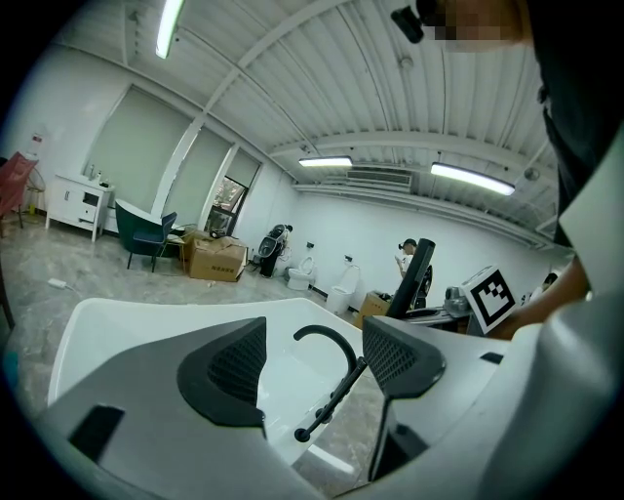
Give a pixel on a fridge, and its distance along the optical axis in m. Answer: Fridge not found
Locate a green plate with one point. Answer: Green plate not visible
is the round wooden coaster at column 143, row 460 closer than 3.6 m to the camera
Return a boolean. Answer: Not in frame
